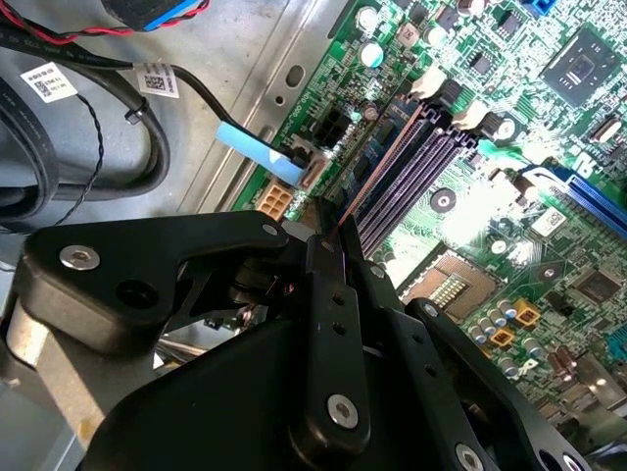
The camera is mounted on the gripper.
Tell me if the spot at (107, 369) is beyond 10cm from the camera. no
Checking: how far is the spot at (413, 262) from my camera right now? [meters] 0.197m
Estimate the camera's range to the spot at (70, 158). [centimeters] 18.3cm
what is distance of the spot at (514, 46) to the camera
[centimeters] 14.8cm
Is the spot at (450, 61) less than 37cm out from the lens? yes
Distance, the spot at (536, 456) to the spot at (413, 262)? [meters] 0.125m
